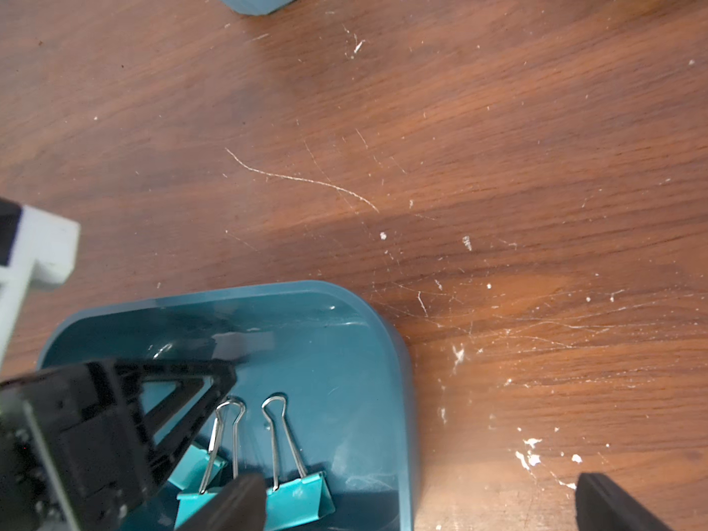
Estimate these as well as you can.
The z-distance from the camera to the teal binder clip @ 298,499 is 22.2 cm.
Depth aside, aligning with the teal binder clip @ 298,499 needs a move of 7.1 cm to the left and 12.0 cm down.
